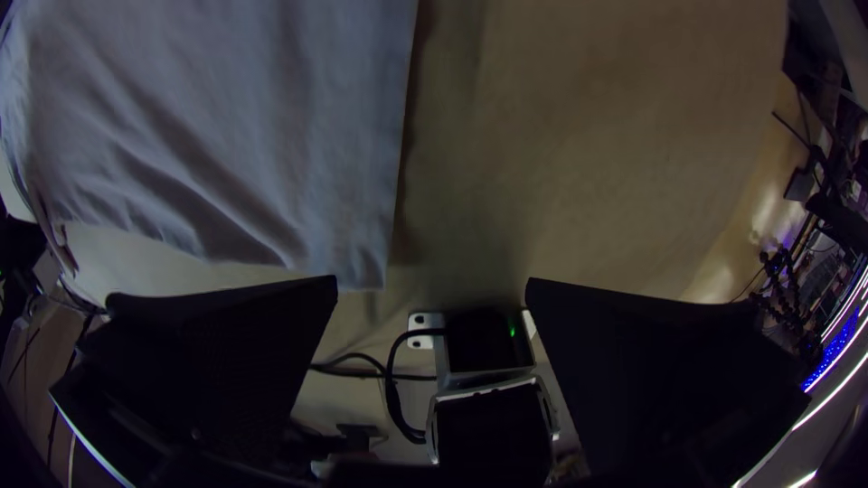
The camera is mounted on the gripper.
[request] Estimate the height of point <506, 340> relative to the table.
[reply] approximately 3 centimeters
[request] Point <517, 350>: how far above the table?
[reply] approximately 4 centimeters
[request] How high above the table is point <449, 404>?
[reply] approximately 7 centimeters
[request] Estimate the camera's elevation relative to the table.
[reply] approximately 15 centimeters
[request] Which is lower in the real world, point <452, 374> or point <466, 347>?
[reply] point <466, 347>
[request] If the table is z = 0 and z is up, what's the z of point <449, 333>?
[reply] approximately 2 centimeters
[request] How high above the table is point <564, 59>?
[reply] approximately 0 centimeters
